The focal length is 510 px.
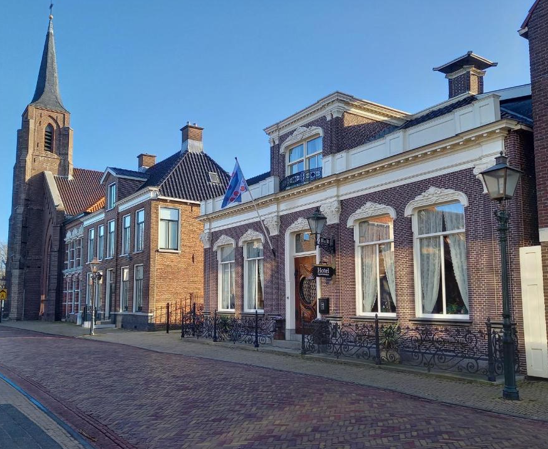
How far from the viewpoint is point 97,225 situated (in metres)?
35.8

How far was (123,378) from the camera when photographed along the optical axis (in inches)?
466

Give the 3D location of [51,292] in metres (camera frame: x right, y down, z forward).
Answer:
(-18.97, 5.81, 43.57)

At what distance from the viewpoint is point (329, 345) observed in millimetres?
15400

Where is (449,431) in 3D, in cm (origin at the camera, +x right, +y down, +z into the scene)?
(236, 278, 686)

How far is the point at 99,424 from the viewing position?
7781mm

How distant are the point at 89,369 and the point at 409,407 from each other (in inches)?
345

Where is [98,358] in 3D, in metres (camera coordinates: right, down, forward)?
(-5.41, 4.13, 15.79)

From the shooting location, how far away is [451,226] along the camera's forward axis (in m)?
12.8

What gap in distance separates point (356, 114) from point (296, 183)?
3.23 m

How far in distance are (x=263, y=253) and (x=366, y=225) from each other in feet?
18.2

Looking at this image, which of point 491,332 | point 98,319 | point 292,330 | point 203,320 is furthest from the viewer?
point 98,319

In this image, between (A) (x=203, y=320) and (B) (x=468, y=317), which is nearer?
(B) (x=468, y=317)

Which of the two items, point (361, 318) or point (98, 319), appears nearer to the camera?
point (361, 318)

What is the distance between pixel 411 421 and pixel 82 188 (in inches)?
1785

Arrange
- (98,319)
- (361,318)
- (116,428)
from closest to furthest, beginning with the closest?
(116,428) → (361,318) → (98,319)

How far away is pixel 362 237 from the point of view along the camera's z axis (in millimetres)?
15620

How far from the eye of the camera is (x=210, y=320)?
20.5 metres

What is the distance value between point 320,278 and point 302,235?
2.10 meters

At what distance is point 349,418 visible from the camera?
25.2 ft

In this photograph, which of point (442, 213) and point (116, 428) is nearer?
point (116, 428)

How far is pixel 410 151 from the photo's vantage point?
13590mm

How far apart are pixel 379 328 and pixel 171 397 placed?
6.04 m
